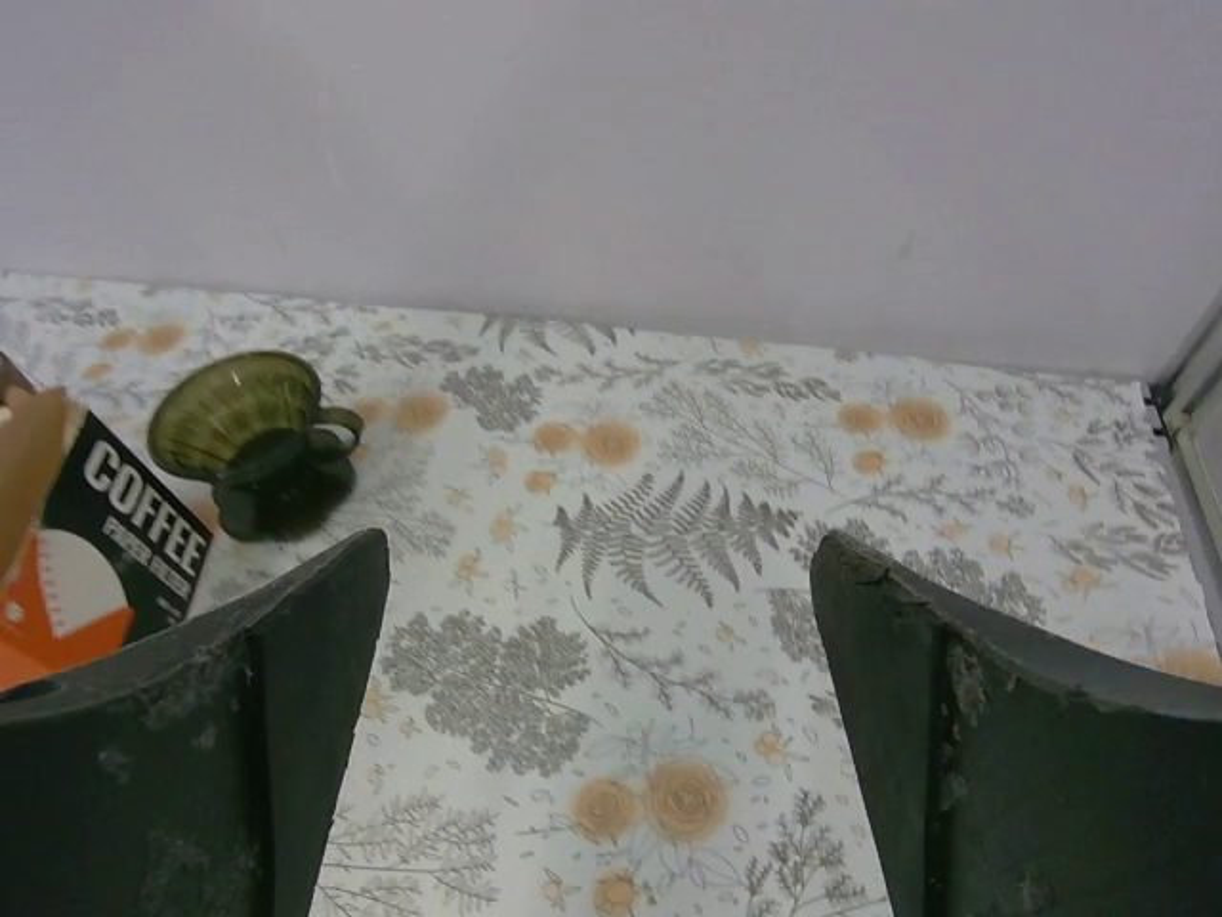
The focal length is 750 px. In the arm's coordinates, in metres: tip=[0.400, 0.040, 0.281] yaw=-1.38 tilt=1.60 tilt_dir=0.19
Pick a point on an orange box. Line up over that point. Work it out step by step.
Orange box: pixel (104, 553)
Spot straight below the gripper: (630, 873)
Error right in the image: about -0.276 m
Error up in the image: about 0.143 m
Image right, in the arm's axes = (cos(yaw), sin(yaw)) = (cos(-1.38), sin(-1.38)) = (0.190, -0.982)
Image up, in the arm's axes = (-sin(yaw), cos(yaw)) = (0.982, 0.190)
Move = error right * image right + error up * image up = -0.276 * (0.190, -0.982) + 0.143 * (0.982, 0.190) = (0.088, 0.298) m
Goal = tip + move = (0.400, 0.040) + (0.088, 0.298) = (0.488, 0.338) m
Distance to move = sqrt(0.088^2 + 0.298^2) = 0.311 m
Already lined up (within 0.02 m)? 0.311 >= 0.02, so no
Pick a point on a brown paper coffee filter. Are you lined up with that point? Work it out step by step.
Brown paper coffee filter: pixel (31, 438)
Spot straight below the gripper: (630, 873)
Error right in the image: about -0.282 m
Error up in the image: about 0.163 m
Image right, in the arm's axes = (cos(yaw), sin(yaw)) = (cos(-1.38), sin(-1.38)) = (0.190, -0.982)
Image up, in the arm's axes = (-sin(yaw), cos(yaw)) = (0.982, 0.190)
Move = error right * image right + error up * image up = -0.282 * (0.190, -0.982) + 0.163 * (0.982, 0.190) = (0.106, 0.308) m
Goal = tip + move = (0.400, 0.040) + (0.106, 0.308) = (0.506, 0.348) m
Distance to move = sqrt(0.106^2 + 0.308^2) = 0.326 m
Lined up (within 0.02 m)? 0.326 >= 0.02, so no
